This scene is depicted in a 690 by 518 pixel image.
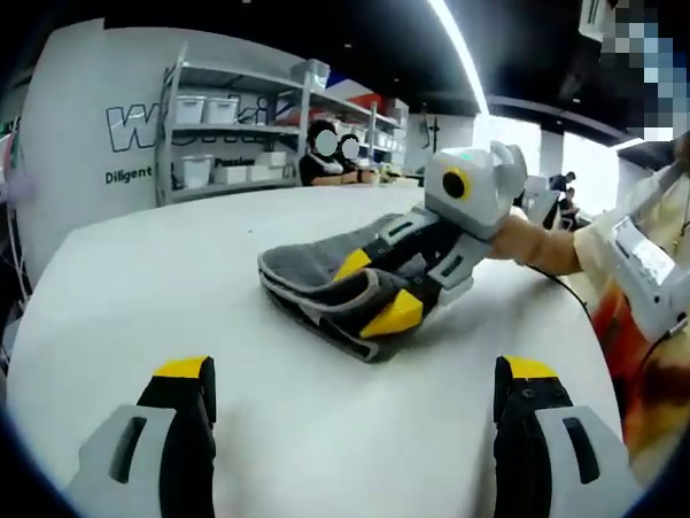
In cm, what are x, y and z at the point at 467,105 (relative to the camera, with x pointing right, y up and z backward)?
(292.9, 369.5, -445.1)

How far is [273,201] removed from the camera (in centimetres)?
83.3

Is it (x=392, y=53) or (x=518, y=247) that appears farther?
(x=392, y=53)

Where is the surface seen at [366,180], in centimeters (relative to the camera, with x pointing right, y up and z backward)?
(13.4, 48.7, -146.7)

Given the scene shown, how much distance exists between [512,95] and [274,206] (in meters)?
5.654

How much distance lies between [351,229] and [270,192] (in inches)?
28.29

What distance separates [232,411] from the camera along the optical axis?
118mm

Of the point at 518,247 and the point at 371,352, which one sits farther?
the point at 518,247

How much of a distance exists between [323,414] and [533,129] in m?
6.835

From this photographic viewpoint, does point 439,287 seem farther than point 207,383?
Yes

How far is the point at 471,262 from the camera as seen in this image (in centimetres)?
19.4

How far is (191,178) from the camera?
178.6 cm

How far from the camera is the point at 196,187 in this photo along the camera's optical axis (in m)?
1.778

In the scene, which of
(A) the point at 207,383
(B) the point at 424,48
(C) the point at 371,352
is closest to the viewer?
(A) the point at 207,383

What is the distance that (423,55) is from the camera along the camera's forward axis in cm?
263.9

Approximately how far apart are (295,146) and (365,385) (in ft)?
11.029

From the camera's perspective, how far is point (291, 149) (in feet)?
9.951

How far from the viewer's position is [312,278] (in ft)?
0.867

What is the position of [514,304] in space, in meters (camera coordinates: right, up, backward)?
(0.211, -0.059, -0.247)

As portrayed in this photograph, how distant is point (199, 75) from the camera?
1.447 metres

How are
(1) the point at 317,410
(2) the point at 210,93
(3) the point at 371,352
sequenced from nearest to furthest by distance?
1. (1) the point at 317,410
2. (3) the point at 371,352
3. (2) the point at 210,93

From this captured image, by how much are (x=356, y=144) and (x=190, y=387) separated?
2947mm

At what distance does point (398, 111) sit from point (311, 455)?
18.126 ft
